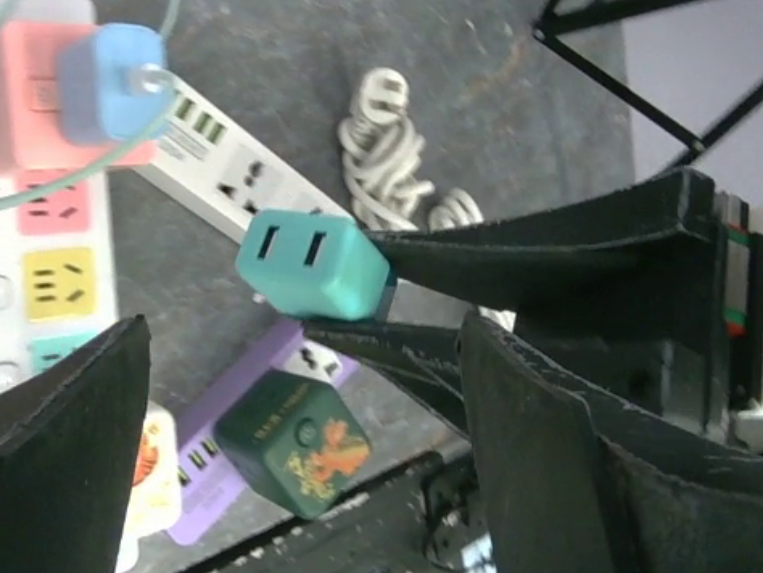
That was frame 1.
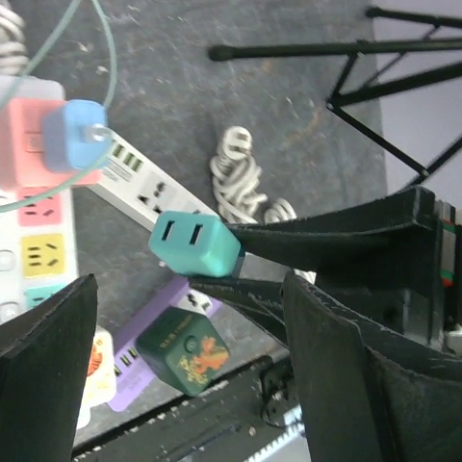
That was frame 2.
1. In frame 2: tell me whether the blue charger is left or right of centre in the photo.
Left
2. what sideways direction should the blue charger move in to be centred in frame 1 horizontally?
Right
